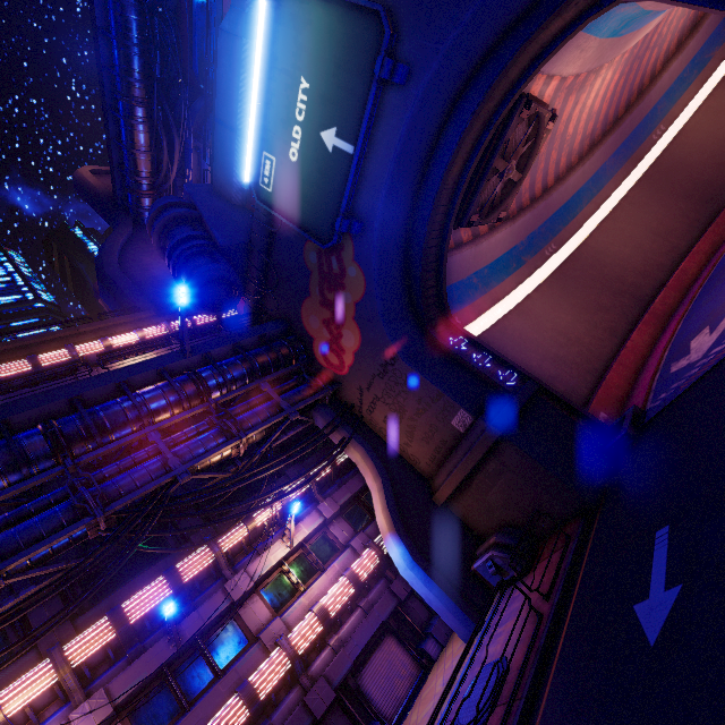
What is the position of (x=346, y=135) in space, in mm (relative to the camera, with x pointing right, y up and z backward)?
(-587, 8121, -12961)

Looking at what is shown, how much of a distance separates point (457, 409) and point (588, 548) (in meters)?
6.05

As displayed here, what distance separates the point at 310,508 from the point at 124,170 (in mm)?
38016

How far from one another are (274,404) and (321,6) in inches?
578

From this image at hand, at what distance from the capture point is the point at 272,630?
13.4 meters

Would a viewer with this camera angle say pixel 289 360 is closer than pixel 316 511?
No

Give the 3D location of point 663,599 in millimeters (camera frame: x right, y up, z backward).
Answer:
(5318, -4197, -6410)

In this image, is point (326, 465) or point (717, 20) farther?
point (717, 20)

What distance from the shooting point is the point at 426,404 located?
1552cm

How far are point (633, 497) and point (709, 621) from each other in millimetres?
5492

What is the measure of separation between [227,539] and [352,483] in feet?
22.1

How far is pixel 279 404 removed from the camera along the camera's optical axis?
1662 centimetres

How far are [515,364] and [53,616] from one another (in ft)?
61.5

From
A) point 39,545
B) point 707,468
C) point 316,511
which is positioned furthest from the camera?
point 316,511

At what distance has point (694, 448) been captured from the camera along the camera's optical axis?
921cm

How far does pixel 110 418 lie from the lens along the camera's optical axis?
1299 centimetres

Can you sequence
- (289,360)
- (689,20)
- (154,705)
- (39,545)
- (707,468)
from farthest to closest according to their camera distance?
(689,20)
(289,360)
(154,705)
(39,545)
(707,468)

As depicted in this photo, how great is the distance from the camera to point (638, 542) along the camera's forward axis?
27.6 feet

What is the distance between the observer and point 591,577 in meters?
9.08

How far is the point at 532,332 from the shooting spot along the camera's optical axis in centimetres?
2162

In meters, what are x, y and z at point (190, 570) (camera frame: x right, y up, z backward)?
(-6.52, -7.89, -13.77)

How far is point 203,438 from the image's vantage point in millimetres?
14219

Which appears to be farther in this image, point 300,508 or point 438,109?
point 300,508
